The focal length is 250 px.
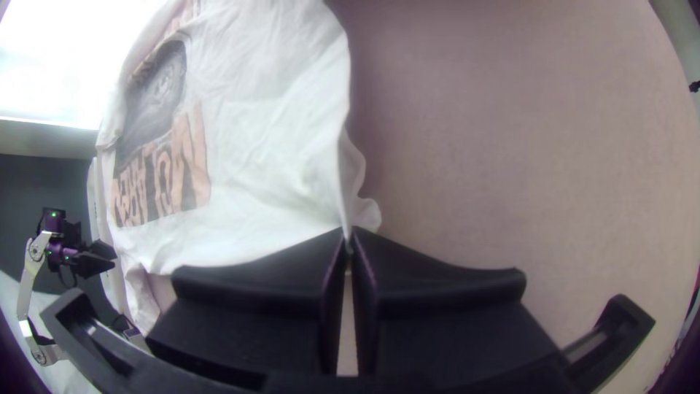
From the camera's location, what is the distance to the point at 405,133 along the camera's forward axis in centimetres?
13.3

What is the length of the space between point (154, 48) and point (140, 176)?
20.7 centimetres

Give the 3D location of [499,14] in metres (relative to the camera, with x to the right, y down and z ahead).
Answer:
(0.089, -0.091, 0.110)

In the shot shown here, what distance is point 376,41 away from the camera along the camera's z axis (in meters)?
0.141

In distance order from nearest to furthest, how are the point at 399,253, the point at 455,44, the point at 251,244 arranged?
the point at 399,253 < the point at 455,44 < the point at 251,244

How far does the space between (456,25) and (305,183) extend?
129mm

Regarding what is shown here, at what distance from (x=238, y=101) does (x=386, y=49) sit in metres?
0.125

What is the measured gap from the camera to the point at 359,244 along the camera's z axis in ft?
0.254

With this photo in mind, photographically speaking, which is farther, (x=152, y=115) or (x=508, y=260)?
(x=152, y=115)

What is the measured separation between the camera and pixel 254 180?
16.6 cm

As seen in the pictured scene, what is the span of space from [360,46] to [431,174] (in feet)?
0.294

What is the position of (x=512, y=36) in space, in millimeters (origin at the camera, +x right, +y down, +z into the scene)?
(93, -75, 107)

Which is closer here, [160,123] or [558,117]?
[558,117]

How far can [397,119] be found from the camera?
135 mm

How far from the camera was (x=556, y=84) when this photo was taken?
3.85 inches

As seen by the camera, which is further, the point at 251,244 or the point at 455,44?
the point at 251,244

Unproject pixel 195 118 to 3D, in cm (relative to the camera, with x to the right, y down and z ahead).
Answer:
(-15.5, -4.8, 21.2)

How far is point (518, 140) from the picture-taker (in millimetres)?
108

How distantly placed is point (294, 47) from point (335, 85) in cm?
5.3

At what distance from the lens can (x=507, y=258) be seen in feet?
0.356

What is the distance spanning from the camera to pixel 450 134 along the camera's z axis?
12.3 centimetres

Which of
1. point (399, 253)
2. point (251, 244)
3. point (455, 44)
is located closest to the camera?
point (399, 253)

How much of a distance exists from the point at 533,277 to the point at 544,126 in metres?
0.082
